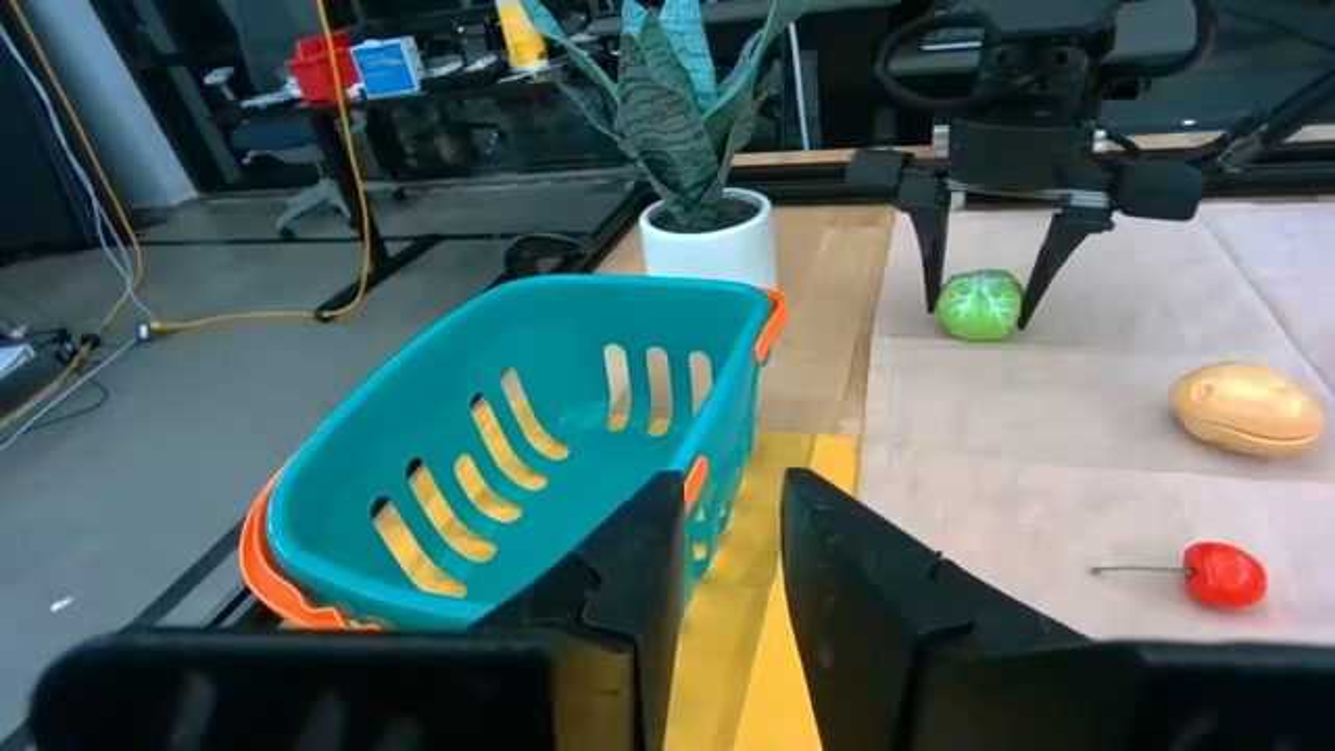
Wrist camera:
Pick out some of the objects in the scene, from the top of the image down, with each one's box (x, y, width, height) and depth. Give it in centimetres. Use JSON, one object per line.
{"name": "potted snake plant", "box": [521, 0, 280, 288], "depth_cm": 42.0}
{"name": "red box", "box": [286, 31, 73, 73], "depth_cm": 203.2}
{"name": "blue box", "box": [350, 35, 73, 63], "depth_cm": 190.4}
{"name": "teal plastic basket", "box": [267, 275, 519, 355], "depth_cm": 37.3}
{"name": "yellow cloth", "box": [665, 432, 194, 319], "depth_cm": 26.1}
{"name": "red cherry", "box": [1183, 542, 85, 67], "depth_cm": 25.3}

